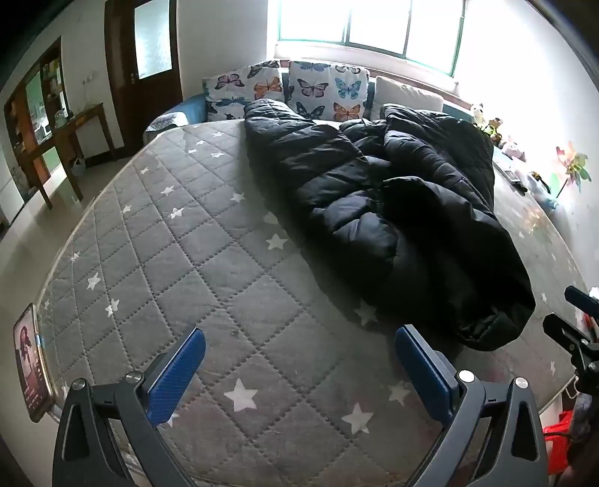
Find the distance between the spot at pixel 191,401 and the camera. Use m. About 0.157 m.
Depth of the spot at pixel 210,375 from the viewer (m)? About 0.174 m.
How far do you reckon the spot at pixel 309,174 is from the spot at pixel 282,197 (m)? About 0.066 m.
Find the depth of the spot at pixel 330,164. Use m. About 0.285 m.
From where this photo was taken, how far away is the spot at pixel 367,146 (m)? About 0.351 m.
